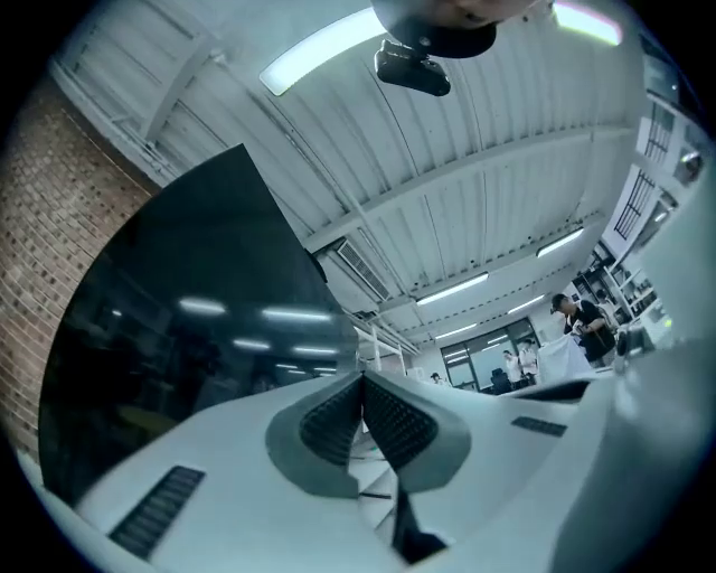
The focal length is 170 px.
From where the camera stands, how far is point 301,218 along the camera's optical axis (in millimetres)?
1656

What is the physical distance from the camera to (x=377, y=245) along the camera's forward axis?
2.084 meters

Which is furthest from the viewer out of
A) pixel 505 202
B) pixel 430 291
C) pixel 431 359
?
pixel 431 359

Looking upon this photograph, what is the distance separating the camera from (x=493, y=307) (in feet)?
12.299

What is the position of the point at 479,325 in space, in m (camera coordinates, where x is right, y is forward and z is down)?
(3.945, 4.683, 1.253)

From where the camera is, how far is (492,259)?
2.406m

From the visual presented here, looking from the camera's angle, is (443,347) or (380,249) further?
(443,347)

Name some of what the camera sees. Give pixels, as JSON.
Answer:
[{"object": "screen", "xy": [191, 303]}]

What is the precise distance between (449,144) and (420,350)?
17.917 ft

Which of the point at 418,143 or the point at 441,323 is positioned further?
the point at 441,323

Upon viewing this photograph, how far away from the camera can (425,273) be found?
8.555 feet

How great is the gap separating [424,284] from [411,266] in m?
0.616

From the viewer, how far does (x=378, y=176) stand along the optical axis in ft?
4.522

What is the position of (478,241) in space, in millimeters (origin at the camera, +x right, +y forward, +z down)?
(1750, 2090, -657)

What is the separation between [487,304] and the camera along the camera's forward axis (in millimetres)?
3825

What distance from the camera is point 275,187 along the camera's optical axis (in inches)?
53.09

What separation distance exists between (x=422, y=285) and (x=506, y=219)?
5.520ft

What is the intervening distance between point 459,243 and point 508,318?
4.416 meters
